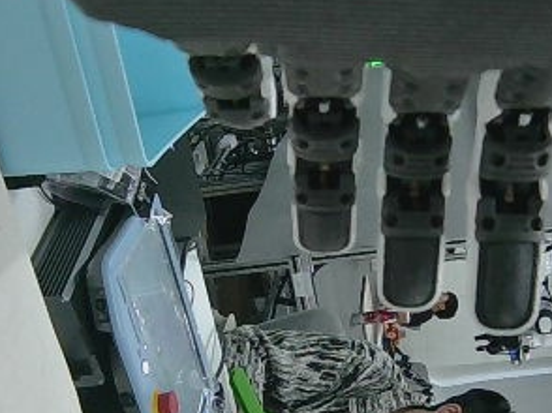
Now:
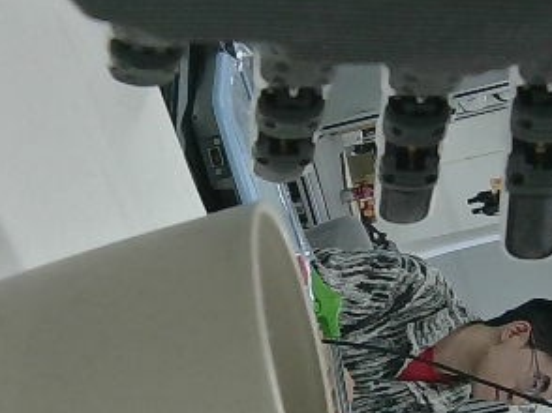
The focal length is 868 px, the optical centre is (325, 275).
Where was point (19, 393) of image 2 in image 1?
out of view
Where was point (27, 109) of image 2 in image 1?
out of view
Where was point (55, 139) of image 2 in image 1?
out of view
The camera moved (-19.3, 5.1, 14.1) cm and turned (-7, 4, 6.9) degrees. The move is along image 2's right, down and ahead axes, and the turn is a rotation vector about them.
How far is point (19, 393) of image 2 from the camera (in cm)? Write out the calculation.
In image 1: out of view, so can't triangulate
Estimated depth: about 17.6 cm
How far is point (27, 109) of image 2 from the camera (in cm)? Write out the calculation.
In image 1: out of view, so can't triangulate
Estimated depth: about 34.4 cm
